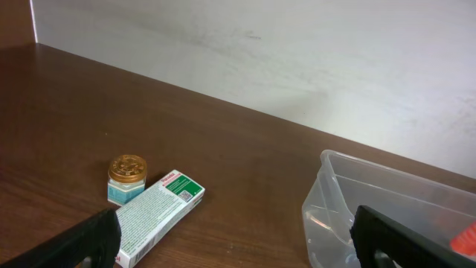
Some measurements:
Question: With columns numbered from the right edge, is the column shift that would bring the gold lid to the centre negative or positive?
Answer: negative

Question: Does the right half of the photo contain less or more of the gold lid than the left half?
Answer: less

